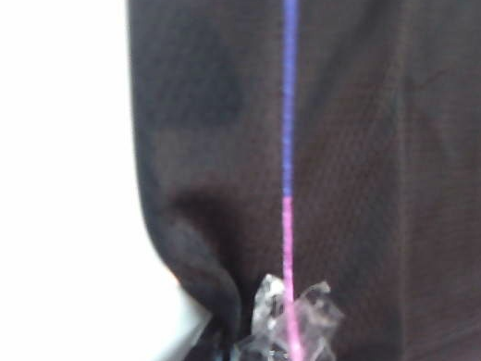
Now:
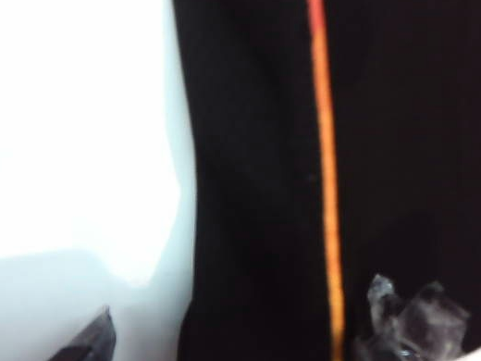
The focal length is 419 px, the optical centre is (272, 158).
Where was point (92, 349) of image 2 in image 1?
on the gripper
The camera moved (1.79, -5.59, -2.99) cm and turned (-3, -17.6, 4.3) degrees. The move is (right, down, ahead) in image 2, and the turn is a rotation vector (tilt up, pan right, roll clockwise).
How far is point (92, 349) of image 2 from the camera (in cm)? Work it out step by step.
Match in image 1: it moves with the camera, so can't triangulate
Estimated depth ≈ 8.3 cm
